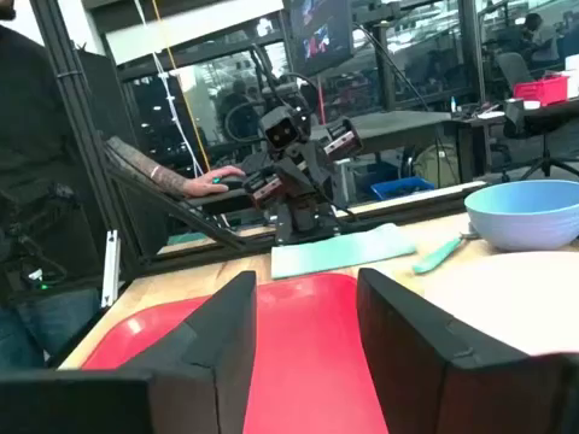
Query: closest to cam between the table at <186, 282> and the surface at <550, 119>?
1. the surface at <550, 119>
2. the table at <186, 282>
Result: 2.
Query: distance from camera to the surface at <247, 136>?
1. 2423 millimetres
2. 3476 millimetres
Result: 2.
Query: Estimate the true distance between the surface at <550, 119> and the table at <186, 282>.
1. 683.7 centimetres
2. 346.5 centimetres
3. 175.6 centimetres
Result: 2.
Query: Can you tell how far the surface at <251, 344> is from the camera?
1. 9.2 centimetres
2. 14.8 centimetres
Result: 1.
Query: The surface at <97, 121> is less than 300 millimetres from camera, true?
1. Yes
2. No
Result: 2.
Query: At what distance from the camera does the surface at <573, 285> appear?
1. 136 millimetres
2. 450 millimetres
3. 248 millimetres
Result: 2.
